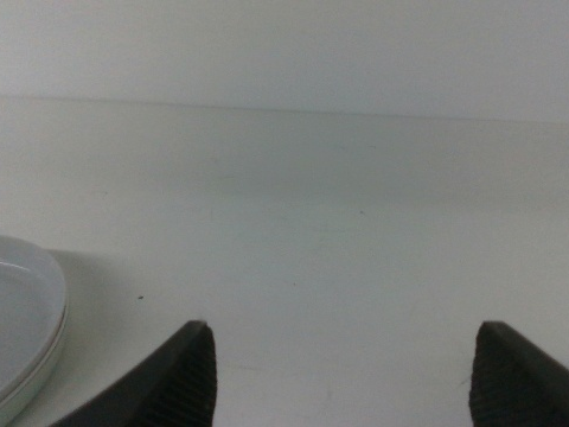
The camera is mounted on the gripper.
(1) Estimate the camera's range to the point at x=371, y=285. Report lengths in mm.
Solution: 368 mm
(2) Compute the depth of the point at x=330, y=290 in camera coordinates. Report lengths in mm.
Solution: 365 mm
(3) Quick one: depth of the point at x=314, y=70? Report lengths in mm.
Solution: 606 mm
(4) Which is closer to where the photo was taken from, the point at x=446, y=45 or the point at x=453, y=184?
Solution: the point at x=453, y=184
